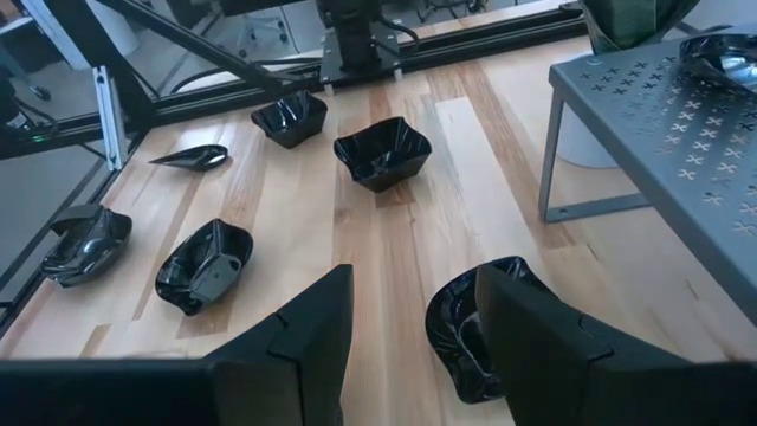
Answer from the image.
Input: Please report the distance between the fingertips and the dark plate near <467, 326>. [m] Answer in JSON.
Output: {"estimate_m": 0.171}
